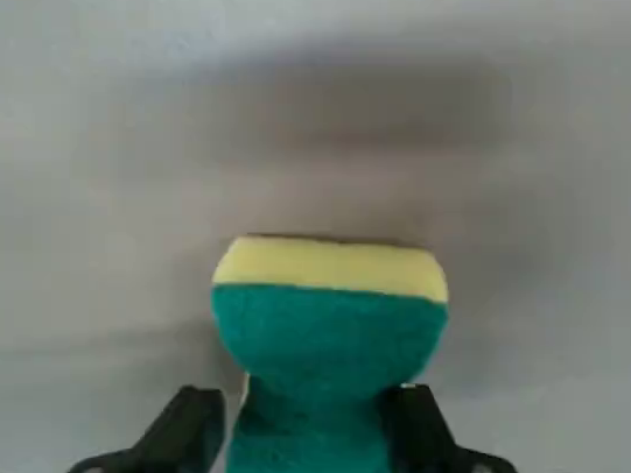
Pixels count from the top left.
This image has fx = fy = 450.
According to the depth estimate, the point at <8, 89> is 5.3 inches from the camera.
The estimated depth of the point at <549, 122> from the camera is 5.0 inches.
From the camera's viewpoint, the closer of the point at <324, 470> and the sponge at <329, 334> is the sponge at <329, 334>.
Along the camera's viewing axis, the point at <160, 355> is 6.9 inches out.
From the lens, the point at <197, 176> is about 5.6 inches away.
